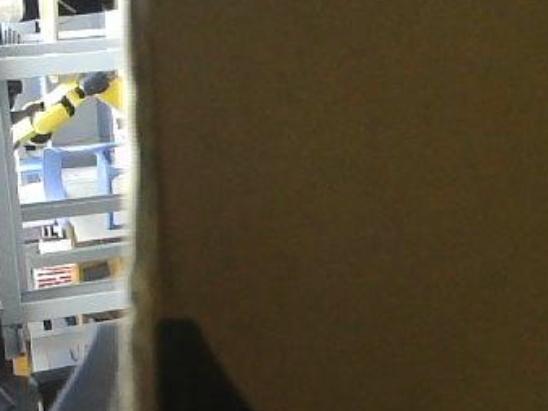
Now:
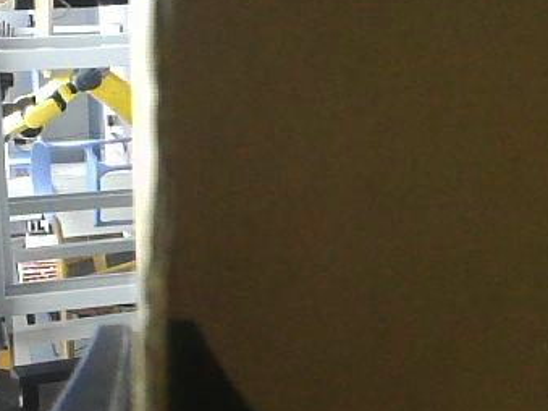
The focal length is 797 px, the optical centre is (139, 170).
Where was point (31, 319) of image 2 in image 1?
[48, 325]
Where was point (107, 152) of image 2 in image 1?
[117, 155]
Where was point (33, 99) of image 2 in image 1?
[41, 105]
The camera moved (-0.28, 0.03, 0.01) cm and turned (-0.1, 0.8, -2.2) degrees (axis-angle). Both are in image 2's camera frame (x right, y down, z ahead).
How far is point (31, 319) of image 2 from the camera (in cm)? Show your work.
Match in image 1: (48, 325)
Lens distortion: small
Without the rotation = (48, 325) rotated by (0.1, -0.8, 2.2) degrees = (31, 320)
Disparity in y = 320 - 319 = 1 px, too small to triangulate
Depth by eye ≈ 220.5 cm
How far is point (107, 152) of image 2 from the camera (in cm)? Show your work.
Match in image 1: (117, 155)
Lens distortion: small
Without the rotation = (117, 155) rotated by (0.1, -0.8, 2.2) degrees = (106, 153)
Disparity in x = 106 - 107 = -1 px, too small to triangulate
Depth by eye ≈ 478.7 cm
